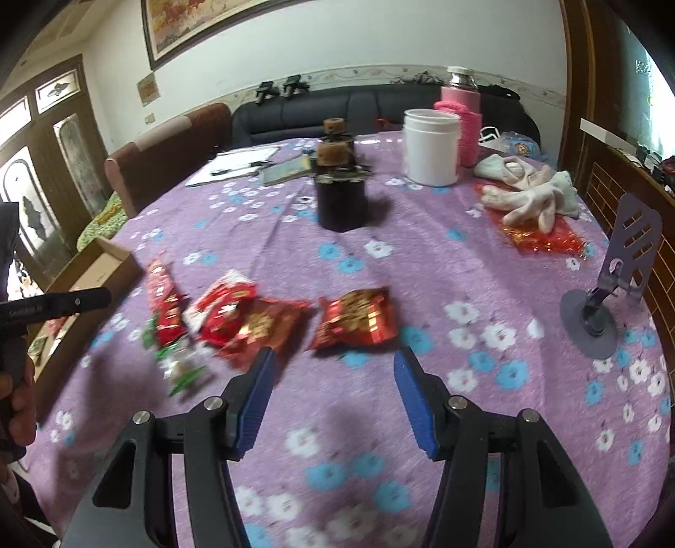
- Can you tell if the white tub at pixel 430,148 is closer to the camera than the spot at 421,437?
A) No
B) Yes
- A
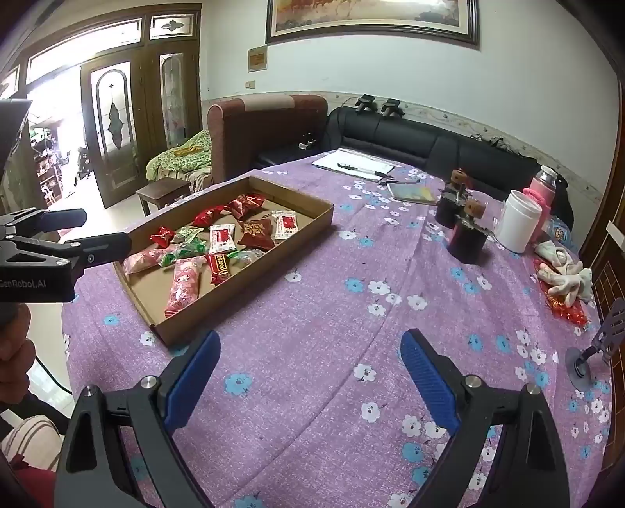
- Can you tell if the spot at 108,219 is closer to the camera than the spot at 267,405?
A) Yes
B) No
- B
